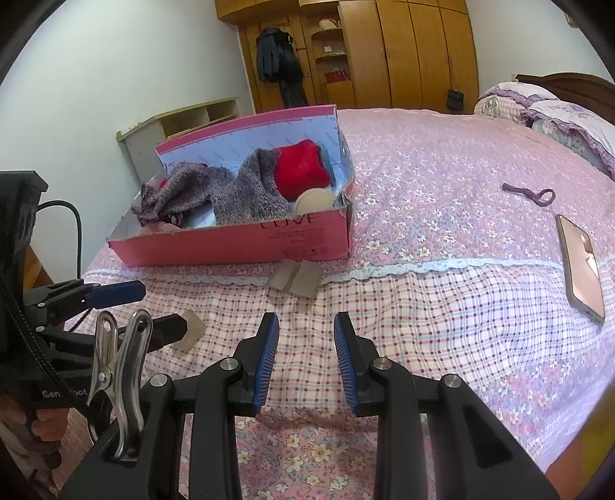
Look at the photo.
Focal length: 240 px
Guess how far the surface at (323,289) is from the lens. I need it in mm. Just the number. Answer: 177
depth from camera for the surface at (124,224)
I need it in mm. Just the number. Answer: 237
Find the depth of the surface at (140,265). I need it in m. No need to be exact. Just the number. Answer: 0.24
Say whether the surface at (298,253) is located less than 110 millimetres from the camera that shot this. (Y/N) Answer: N
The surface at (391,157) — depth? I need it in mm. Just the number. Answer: 305
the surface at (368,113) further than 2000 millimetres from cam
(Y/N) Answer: N
